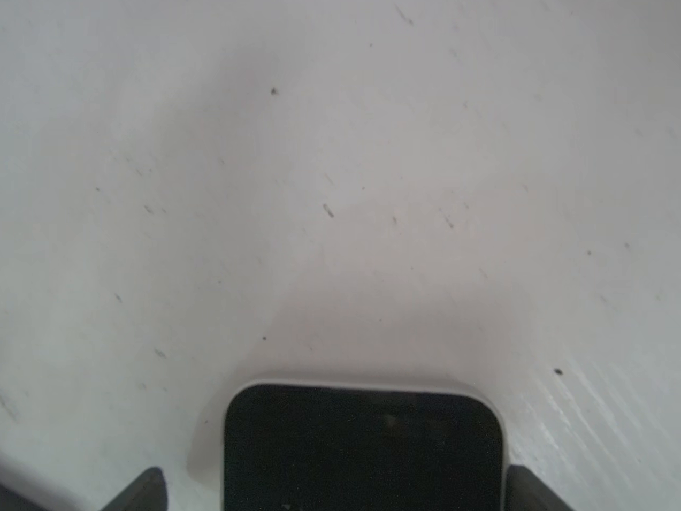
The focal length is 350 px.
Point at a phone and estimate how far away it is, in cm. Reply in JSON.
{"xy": [365, 475], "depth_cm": 8.8}
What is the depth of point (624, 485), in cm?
9.1
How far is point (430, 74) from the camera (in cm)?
9.2
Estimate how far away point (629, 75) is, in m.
0.09
